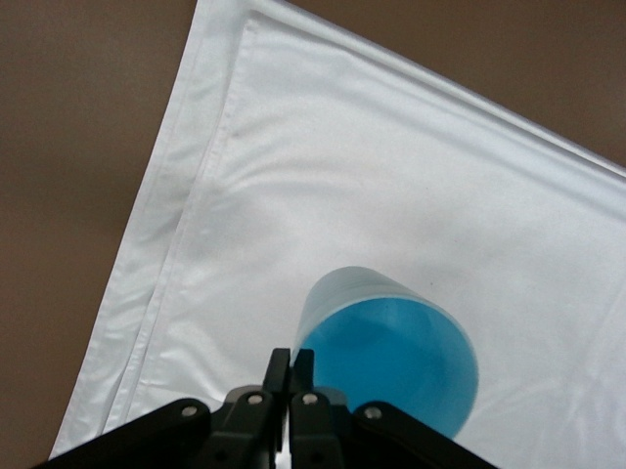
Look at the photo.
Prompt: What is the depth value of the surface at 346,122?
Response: Maybe 33.0 cm.

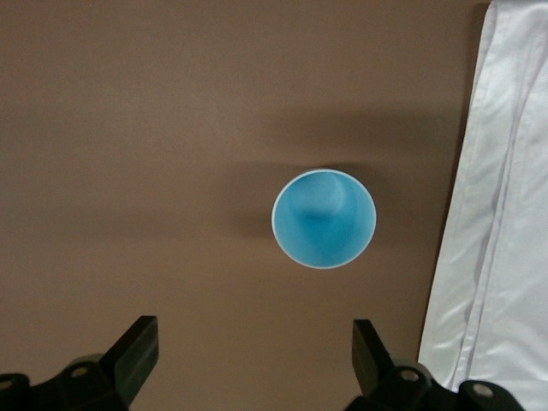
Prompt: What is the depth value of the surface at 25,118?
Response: Maybe 32.1 cm.

